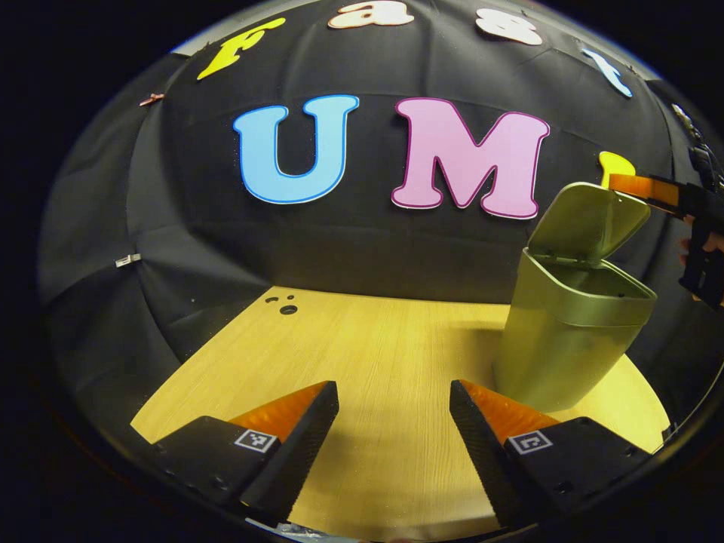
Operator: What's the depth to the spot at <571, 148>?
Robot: Roughly 33.7 centimeters
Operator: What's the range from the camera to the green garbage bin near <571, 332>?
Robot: Roughly 19.5 centimeters
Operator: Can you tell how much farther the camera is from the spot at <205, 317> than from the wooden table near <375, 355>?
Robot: Roughly 24.7 centimeters
